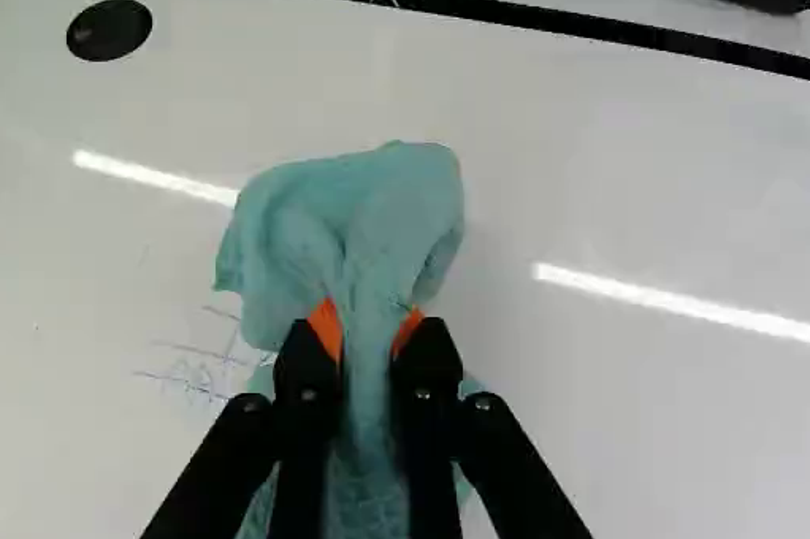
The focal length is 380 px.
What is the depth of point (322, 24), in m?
0.399
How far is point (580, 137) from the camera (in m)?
0.348
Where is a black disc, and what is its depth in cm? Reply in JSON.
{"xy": [111, 29], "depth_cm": 39.8}
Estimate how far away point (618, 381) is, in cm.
27.4
